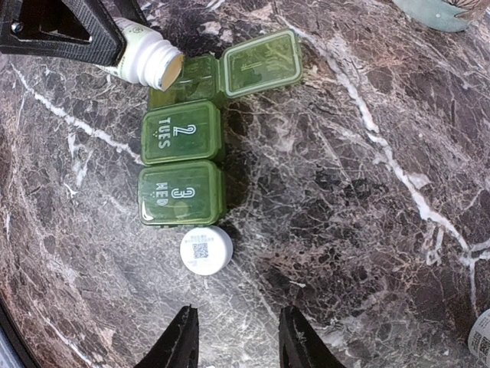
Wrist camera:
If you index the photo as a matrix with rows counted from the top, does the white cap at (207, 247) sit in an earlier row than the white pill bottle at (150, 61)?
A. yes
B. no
B
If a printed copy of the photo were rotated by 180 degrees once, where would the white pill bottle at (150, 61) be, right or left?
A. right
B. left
A
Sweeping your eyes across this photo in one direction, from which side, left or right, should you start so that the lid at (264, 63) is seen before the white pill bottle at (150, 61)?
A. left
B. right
B
